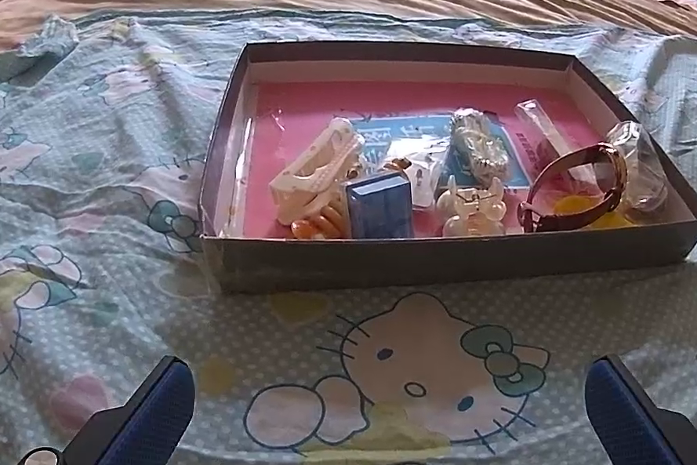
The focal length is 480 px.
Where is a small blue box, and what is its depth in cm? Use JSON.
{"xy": [380, 203], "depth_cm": 23.4}
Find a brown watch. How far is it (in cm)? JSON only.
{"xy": [593, 157], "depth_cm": 30.0}
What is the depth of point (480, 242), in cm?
23.0
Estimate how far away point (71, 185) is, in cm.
28.9
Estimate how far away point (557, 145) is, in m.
0.320
